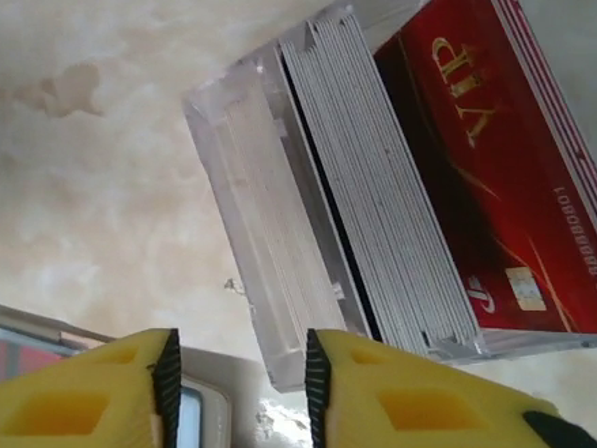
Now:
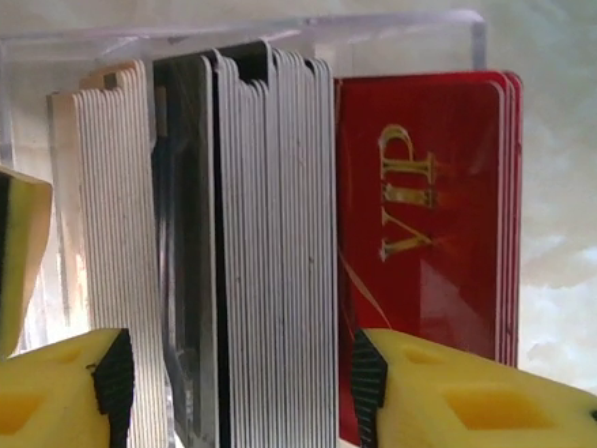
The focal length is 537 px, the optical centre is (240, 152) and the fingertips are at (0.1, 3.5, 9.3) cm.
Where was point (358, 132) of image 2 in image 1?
[419, 58]
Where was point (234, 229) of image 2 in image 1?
[324, 147]
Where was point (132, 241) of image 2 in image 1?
[280, 187]
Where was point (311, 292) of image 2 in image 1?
[396, 174]
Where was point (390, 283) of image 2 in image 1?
[486, 163]
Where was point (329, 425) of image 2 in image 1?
[453, 285]
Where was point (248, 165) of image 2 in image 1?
[320, 102]
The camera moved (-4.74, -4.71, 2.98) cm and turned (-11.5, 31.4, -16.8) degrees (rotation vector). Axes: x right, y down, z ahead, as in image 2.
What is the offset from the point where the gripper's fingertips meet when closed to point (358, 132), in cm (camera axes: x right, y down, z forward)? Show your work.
Match in image 1: (419, 58)
Lens distortion: small
Corrected for the turn = (419, 58) rotated by (11.5, -31.4, 16.8) degrees = (157, -40)
Shift in x = 157 - 358 = -201 px
Pixels from centre = 157 - 240 = -83 px
Depth = (focal length × move right - pixels from centre × move ahead) / shift = (537 × (-4.74) - (-83) × 2.98) / (-201) = (-2545.38 - (-247.34)) / (-201) = -2298.04 / (-201) = 11.4 cm
Right of the camera = (x - centre x) × depth / focal length = (358 - 240) × 11.4 / 537 = 2.5 cm
Down from the camera = (y - centre y) × depth / focal length = (132 - 152) × 11.4 / 537 = -0.4 cm
From the fingertips = (right, down, depth) - fingertips = (2.5, -0.4, 11.4) - (0.1, 3.5, 9.3) = (2.4, -3.9, 2.1) cm
Between the fingers? no
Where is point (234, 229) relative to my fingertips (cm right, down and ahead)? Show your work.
Match in image 1: (324, 147)
Lens distortion: small
Corrected for the turn = (324, 147) rotated by (11.5, -31.4, 16.8) degrees = (35, 13)
Shift in y = 13 - 229 = -216 px
Pixels from centre = 13 - 152 = -139 px
Depth = (focal length × move down - pixels from centre × move ahead) / shift = (537 × (-4.71) - (-139) × 2.98) / (-216) = (-2529.27 - (-414.22)) / (-216) = -2115.05 / (-216) = 9.8 cm
Right of the camera = (x - centre x) × depth / focal length = (234 - 240) × 9.8 / 537 = -0.1 cm
Down from the camera = (y - centre y) × depth / focal length = (229 - 152) × 9.8 / 537 = 1.4 cm
From the fingertips = (right, down, depth) - fingertips = (-0.1, 1.4, 9.8) - (0.1, 3.5, 9.3) = (-0.2, -2.1, 0.5) cm
Between the fingers? maybe
